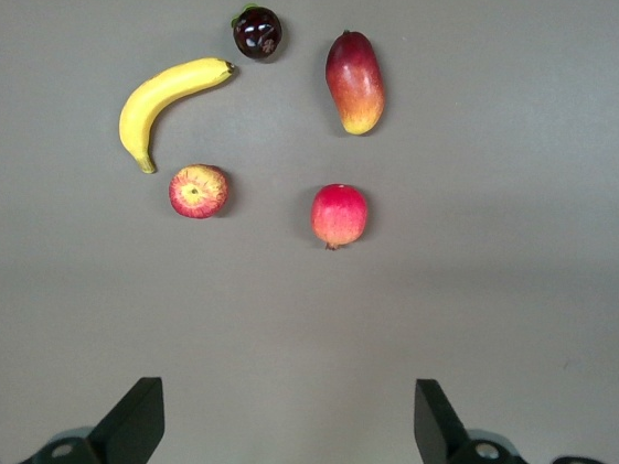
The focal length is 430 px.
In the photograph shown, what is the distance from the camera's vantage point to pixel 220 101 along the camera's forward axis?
0.590 meters

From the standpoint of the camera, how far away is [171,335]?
0.660 metres

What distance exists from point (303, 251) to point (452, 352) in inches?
10.48

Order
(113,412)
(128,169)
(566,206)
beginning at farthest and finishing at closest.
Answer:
(128,169), (566,206), (113,412)

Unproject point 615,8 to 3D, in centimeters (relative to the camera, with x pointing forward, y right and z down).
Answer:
(52.5, 37.8, -27.7)

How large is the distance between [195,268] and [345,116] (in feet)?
1.013

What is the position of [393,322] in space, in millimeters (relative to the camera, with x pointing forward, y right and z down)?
(625, 123, 133)

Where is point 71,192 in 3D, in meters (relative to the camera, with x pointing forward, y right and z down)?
(0.631, -0.350, -0.058)

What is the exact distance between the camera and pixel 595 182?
563 millimetres

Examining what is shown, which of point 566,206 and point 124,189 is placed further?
point 124,189

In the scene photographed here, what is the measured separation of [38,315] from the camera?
673 mm

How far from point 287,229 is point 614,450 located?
59.6 cm

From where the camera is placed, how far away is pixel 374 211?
59.7 centimetres

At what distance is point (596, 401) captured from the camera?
619 millimetres

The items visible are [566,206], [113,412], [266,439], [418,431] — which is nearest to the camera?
[113,412]

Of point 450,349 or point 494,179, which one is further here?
point 450,349

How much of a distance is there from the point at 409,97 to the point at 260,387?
48.0 cm

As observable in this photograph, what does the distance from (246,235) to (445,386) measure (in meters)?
0.374

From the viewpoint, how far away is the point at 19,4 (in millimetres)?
588

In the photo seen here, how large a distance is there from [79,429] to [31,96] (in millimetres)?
531

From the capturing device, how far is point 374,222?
60.0 centimetres

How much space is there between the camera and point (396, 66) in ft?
1.837

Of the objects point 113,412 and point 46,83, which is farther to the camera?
point 46,83
